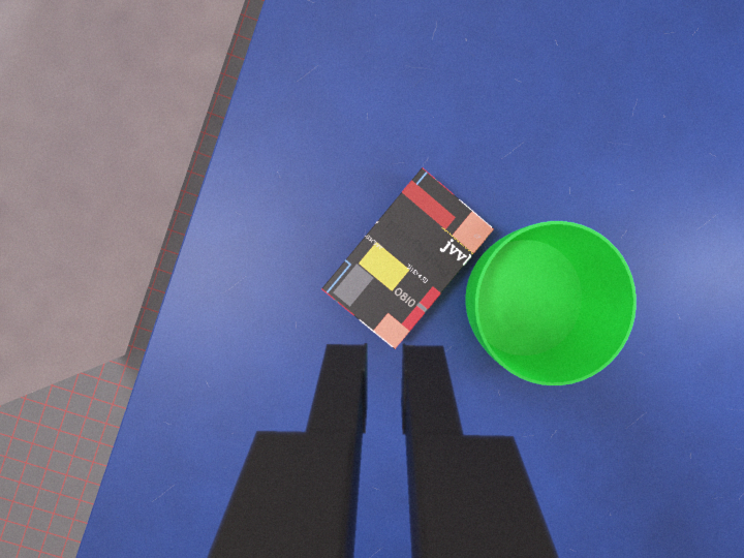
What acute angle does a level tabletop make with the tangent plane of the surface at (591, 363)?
87 deg
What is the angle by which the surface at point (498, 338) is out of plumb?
90 deg
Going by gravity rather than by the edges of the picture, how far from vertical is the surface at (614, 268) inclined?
3 deg
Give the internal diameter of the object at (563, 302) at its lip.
0.13 m
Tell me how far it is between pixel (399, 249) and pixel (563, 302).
0.18 m
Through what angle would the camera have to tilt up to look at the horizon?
86 deg
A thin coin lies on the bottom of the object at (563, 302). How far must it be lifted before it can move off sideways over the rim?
0.06 m
